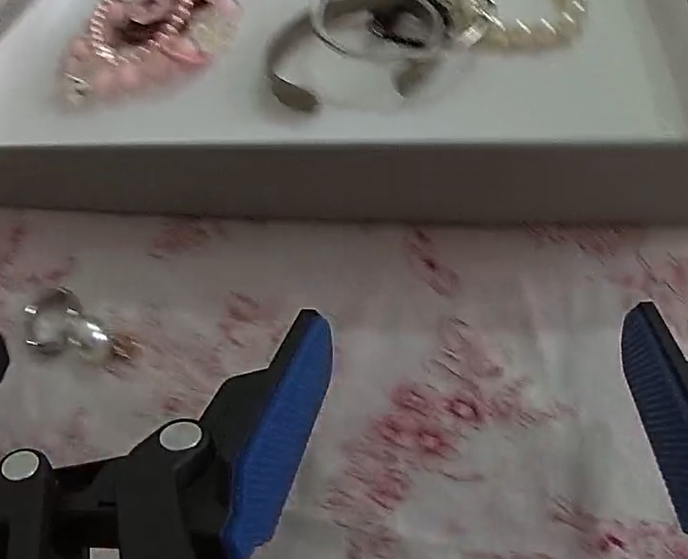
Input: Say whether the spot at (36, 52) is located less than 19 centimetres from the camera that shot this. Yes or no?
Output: no
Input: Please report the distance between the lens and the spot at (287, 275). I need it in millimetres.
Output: roughly 167 millimetres
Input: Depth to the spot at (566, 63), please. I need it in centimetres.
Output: roughly 19.0 centimetres
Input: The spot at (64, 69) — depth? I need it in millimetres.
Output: roughly 238 millimetres
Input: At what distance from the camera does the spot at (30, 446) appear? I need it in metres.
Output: roughly 0.152 metres
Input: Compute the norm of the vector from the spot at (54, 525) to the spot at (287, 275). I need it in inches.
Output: roughly 4.1 inches
